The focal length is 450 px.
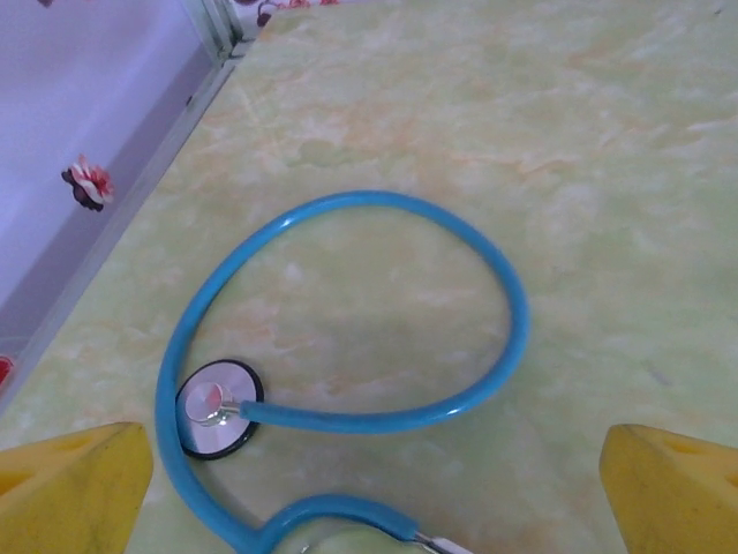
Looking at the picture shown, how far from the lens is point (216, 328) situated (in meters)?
0.240

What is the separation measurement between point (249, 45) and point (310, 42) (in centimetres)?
8.2

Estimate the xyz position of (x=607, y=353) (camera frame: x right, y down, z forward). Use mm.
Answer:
(102, 33, 192)

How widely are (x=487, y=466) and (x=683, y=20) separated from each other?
0.336 meters

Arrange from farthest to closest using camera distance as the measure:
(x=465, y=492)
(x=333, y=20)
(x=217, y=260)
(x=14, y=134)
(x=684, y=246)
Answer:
(x=333, y=20) → (x=14, y=134) → (x=217, y=260) → (x=684, y=246) → (x=465, y=492)

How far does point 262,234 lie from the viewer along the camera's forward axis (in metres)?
0.264

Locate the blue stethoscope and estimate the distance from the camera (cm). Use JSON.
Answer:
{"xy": [369, 199], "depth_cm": 26.6}

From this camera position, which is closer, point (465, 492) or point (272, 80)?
point (465, 492)

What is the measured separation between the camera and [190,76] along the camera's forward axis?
0.453 metres

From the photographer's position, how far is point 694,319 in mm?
193

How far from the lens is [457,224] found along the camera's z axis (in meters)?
0.242

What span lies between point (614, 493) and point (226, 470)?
0.158 meters

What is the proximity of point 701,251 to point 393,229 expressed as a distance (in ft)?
0.493

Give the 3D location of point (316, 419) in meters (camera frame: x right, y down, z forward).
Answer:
(-0.021, 0.058, 0.185)

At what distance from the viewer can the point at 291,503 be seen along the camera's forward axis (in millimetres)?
182

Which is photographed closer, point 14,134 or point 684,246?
point 684,246

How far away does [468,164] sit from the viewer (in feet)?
0.898

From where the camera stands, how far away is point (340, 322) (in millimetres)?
227
